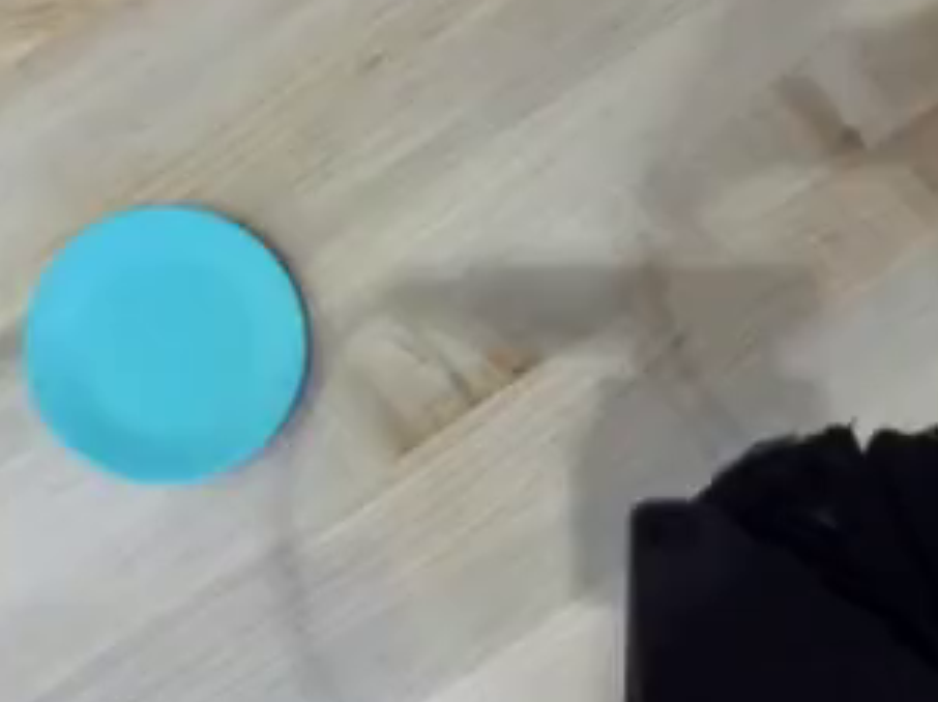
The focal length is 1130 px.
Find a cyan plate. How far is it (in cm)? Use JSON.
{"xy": [166, 343], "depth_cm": 47.0}
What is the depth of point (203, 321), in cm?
47.0
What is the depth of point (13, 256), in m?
0.47
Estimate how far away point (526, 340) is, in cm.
47.9
